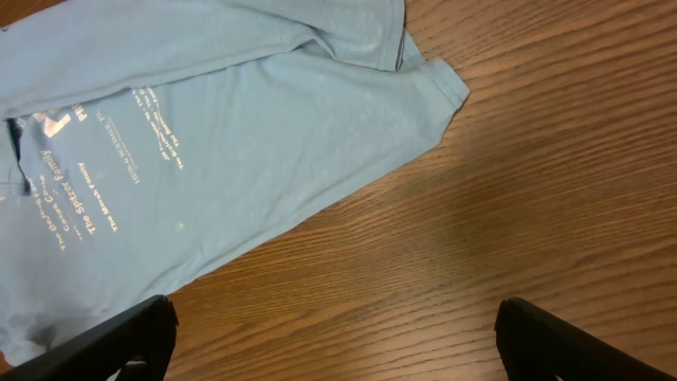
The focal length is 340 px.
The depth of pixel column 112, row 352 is sixty-nine millimetres.
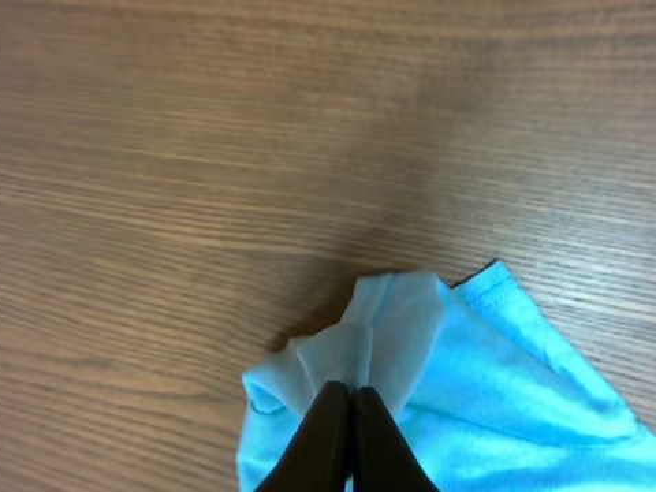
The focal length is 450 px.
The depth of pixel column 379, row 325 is two hundred fourteen millimetres.
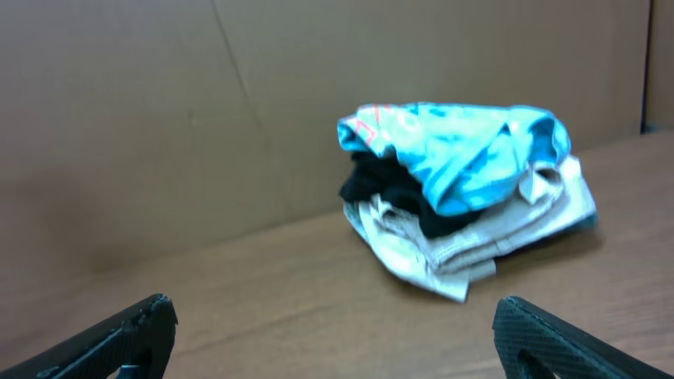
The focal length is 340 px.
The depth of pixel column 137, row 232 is six hundred sixty-two millimetres.
